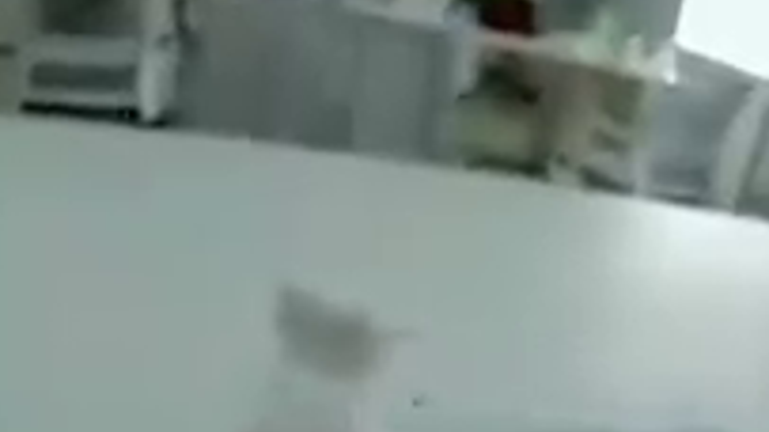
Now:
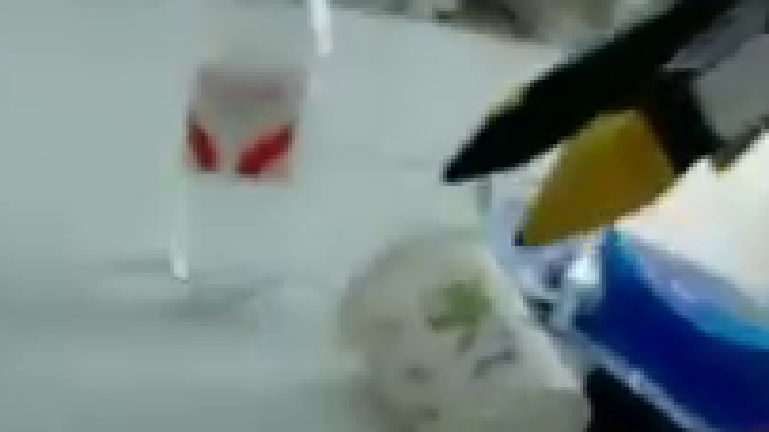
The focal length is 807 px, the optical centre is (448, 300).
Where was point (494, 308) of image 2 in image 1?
out of view
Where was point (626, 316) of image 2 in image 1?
out of view
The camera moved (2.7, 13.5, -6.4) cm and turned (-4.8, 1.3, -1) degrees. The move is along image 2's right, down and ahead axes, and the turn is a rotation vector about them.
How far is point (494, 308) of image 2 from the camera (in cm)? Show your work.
In image 1: out of view, so can't triangulate
Depth ≈ 27.7 cm
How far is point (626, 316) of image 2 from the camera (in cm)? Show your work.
In image 1: out of view, so can't triangulate
Depth ≈ 33.0 cm
